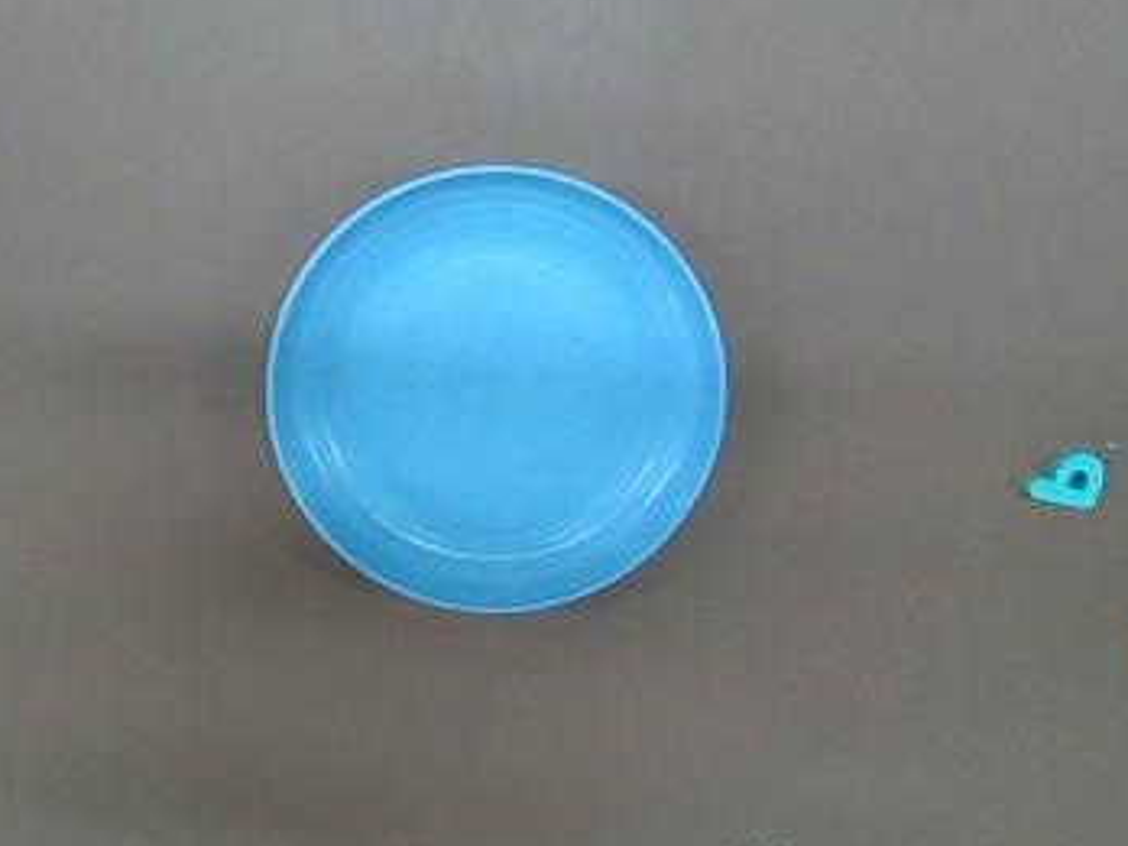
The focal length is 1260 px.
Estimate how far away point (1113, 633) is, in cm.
58.9
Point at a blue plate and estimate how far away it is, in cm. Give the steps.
Location: (494, 358)
Opposite edges: (267, 388), (724, 388)
Apparent size = 724 − 267 = 457 px
Physical size ≈ 19.6 cm
Depth = focal length × physical size ÷ apparent size = 1260 × 19.6 ÷ 457 = 54.0 cm
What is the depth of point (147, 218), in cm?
54.4
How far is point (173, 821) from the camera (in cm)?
60.8
